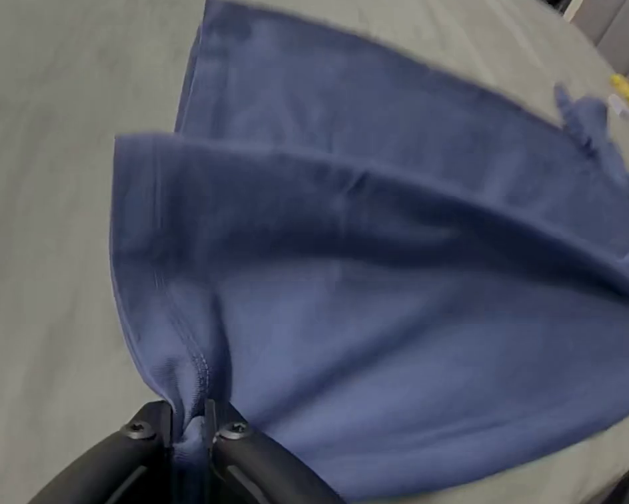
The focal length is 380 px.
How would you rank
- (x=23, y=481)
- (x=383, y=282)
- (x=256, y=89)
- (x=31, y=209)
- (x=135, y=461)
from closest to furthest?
(x=135, y=461), (x=23, y=481), (x=31, y=209), (x=383, y=282), (x=256, y=89)

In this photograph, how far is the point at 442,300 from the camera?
0.199 m

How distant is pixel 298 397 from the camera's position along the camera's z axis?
5.69 inches

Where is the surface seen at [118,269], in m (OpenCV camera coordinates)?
(-0.078, 0.007, 0.138)

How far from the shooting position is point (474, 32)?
460 millimetres

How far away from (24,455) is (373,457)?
14.2 cm

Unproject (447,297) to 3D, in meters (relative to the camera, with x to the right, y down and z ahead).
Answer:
(0.073, 0.024, 0.201)

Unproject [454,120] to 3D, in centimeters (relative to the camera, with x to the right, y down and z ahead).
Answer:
(11.9, -10.2, 29.2)

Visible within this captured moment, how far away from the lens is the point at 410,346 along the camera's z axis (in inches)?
7.09

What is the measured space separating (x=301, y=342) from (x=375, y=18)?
0.343 m

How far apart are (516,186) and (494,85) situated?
0.170 meters

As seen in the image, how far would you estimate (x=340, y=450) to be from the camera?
0.495 feet

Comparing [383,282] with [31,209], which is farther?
[383,282]

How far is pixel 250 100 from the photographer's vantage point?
0.708 feet

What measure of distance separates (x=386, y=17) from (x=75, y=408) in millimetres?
432

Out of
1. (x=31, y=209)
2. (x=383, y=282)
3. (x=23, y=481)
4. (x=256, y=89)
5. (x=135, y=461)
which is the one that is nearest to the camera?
(x=135, y=461)

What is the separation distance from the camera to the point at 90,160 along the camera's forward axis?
6.25 inches

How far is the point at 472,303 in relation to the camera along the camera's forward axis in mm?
209

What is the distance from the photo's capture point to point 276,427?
0.138 m

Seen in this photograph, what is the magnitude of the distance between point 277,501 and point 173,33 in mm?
274

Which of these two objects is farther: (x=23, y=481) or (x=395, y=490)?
(x=395, y=490)

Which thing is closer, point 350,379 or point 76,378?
point 76,378

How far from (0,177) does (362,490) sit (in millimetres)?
221
